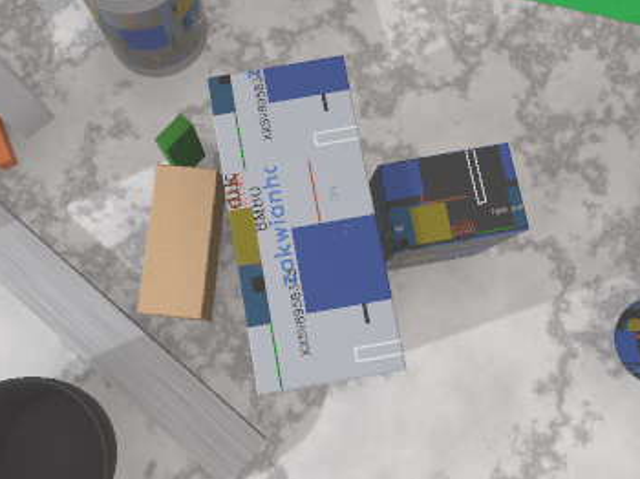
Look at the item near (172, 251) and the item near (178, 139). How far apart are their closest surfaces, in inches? 0.2
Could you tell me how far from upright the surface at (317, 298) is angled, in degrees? 90
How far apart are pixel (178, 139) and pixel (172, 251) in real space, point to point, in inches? 2.4
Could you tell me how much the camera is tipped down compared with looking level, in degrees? 81
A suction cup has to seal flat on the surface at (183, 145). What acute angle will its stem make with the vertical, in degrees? 89
